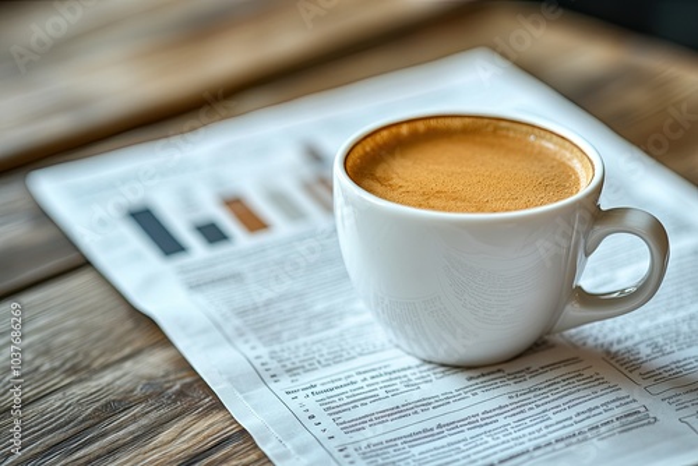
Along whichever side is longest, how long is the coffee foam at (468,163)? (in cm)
8.1 cm

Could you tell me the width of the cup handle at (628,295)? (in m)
0.027 m

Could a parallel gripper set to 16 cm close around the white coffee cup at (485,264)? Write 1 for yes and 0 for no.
1

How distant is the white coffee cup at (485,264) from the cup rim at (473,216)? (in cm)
1.7 cm

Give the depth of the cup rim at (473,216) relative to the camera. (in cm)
45.7 cm

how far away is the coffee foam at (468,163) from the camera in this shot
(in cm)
50.5 cm

